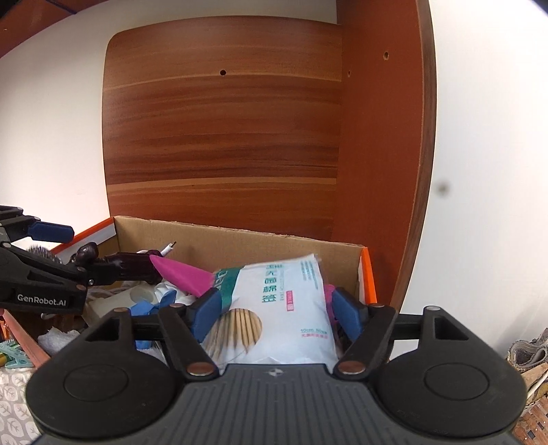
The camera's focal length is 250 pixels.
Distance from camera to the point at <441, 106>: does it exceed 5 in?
yes
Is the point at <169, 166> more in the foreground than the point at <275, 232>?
yes
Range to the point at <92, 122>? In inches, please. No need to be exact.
11
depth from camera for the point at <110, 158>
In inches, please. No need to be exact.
11
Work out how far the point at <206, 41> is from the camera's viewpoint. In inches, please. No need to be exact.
10
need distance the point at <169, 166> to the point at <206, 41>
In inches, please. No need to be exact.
7
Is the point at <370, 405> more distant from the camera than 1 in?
yes
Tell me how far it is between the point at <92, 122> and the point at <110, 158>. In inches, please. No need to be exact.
3
